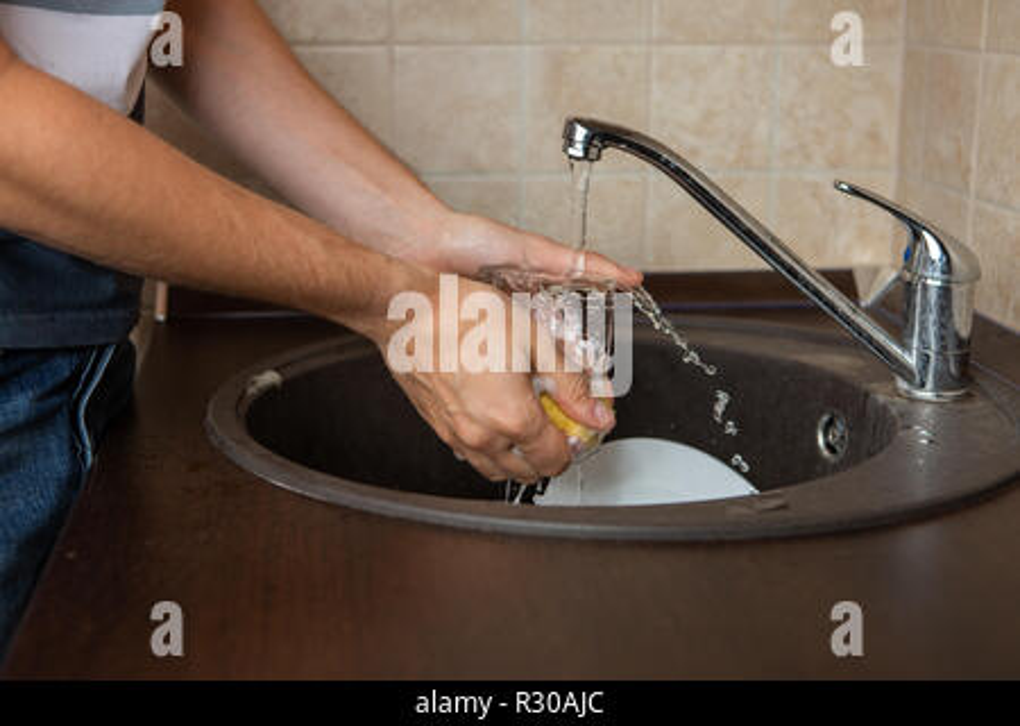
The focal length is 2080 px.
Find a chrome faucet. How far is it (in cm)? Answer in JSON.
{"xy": [921, 268], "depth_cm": 112.9}
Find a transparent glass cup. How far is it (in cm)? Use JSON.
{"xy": [570, 336], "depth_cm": 109.9}
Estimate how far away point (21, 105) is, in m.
0.925
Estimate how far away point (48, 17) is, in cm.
106.8
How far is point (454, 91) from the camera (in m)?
1.385
